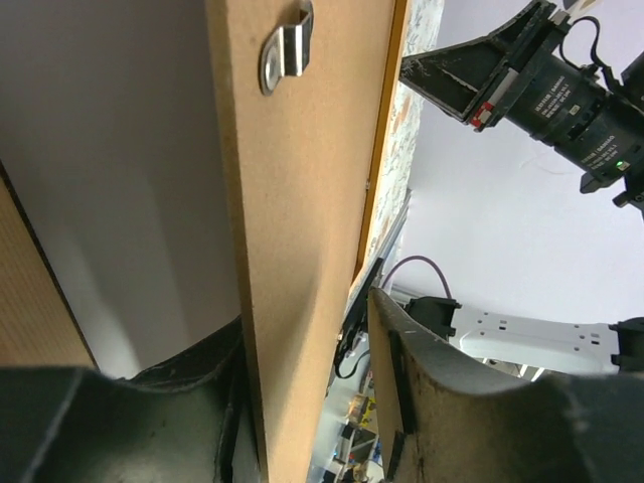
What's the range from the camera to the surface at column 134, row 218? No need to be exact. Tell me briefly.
Close to 0.14 metres.
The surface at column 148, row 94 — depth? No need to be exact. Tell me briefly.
Roughly 0.12 metres from the viewpoint.
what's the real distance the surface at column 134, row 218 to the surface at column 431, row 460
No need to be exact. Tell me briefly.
Just about 0.12 metres.
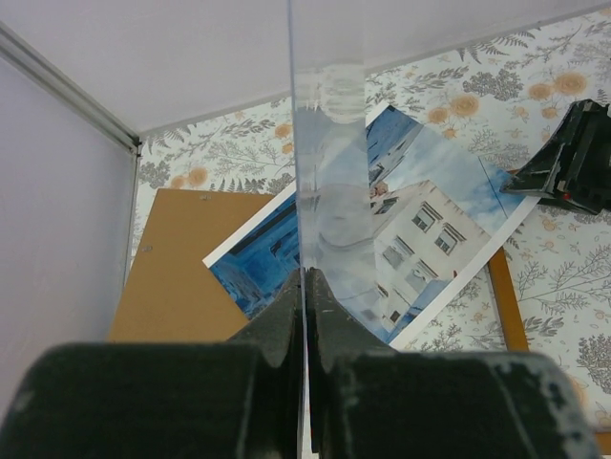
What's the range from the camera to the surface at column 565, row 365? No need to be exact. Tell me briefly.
Close to 0.42 metres.
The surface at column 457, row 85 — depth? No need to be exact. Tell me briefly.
Roughly 0.59 metres from the viewpoint.
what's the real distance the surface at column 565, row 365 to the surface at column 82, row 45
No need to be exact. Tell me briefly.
Just about 0.80 metres.
